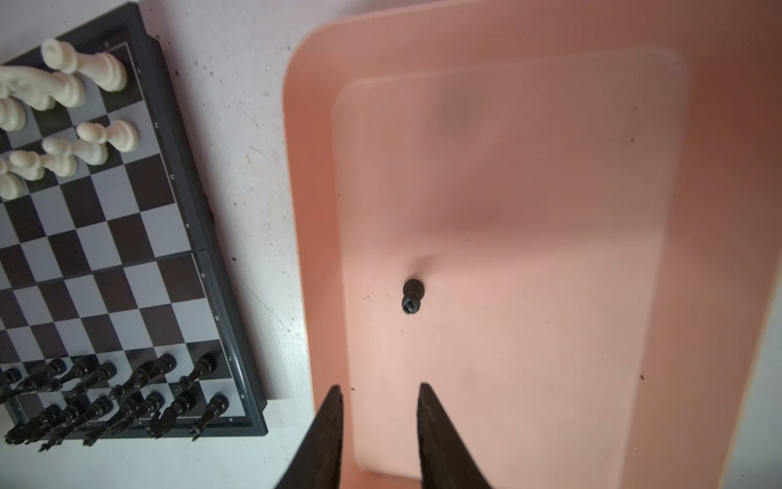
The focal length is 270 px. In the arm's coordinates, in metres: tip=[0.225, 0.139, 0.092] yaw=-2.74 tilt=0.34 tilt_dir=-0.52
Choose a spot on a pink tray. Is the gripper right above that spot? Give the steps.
Pink tray: at (550, 170)
Going straight down, the gripper lands at: (400, 305)
Error right in the image ≈ 0.075 m
Error up in the image ≈ 0.075 m
Image right, in the arm's axes = (cos(yaw), sin(yaw)) = (cos(-2.74), sin(-2.74)) = (-0.920, -0.391)
Image up, in the arm's axes = (-sin(yaw), cos(yaw)) = (0.391, -0.920)
Move = error right × image right + error up × image up = 0.075 × (-0.920, -0.391) + 0.075 × (0.391, -0.920) = (-0.040, -0.098) m
Target = tip + move = (0.225, 0.139) + (-0.040, -0.098) = (0.185, 0.041) m
Length of the move = √((-0.040)² + (-0.098)²) = 0.106 m
Lined up (within 0.02 m)? 0.106 ≥ 0.02, so no
